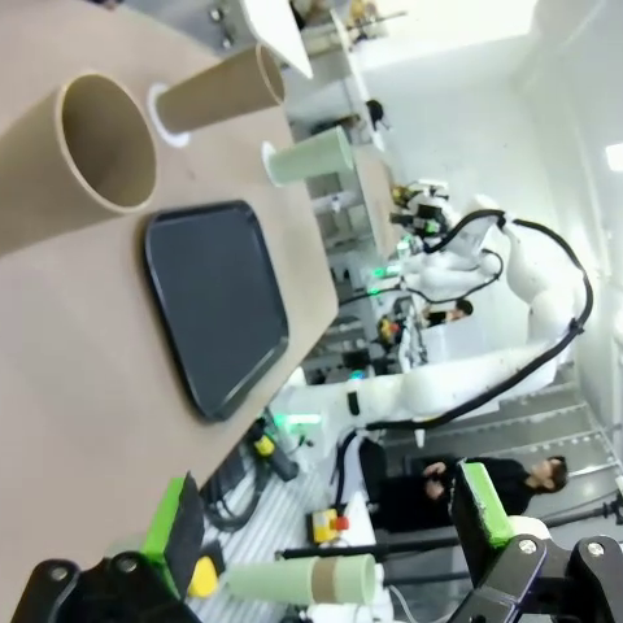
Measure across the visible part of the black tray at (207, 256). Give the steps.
Actual size ~ 26.2 cm
Edges: (190, 207), (247, 392)
Size in pixels = sqrt((247 - 190)**2 + (392 - 207)**2) = 194 px
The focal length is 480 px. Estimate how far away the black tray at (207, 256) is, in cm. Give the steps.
Depth = focal length * actual size / size in pixels = 480 * 26.2 / 194 = 64.8 cm
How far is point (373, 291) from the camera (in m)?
2.434
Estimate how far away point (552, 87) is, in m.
3.442
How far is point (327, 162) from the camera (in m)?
0.886
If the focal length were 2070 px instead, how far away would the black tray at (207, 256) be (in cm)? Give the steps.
Depth = focal length * actual size / size in pixels = 2070 * 26.2 / 194 = 279.6 cm
